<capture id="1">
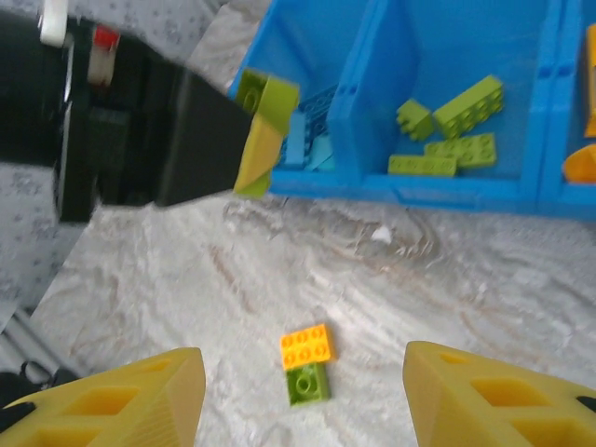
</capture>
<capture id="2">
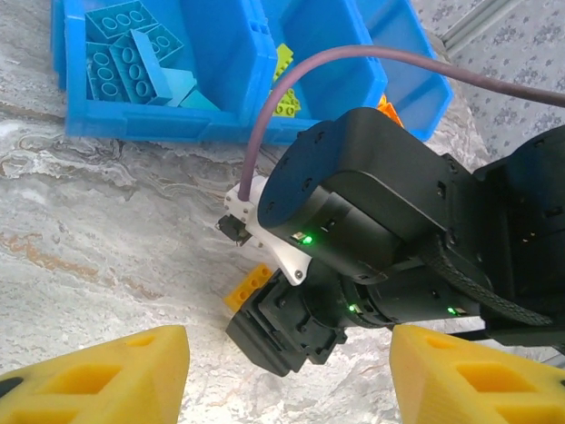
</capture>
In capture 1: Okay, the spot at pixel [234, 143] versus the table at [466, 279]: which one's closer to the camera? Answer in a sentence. Of the spot at pixel [234, 143] and the table at [466, 279], nearest the camera position is the spot at pixel [234, 143].
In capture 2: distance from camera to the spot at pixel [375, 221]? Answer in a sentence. Relative to the camera, the spot at pixel [375, 221] sits at a depth of 5.8 inches.
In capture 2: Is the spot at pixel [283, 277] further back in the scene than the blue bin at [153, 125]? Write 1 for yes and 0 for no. 0
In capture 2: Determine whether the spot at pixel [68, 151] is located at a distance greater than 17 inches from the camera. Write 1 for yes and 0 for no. 0
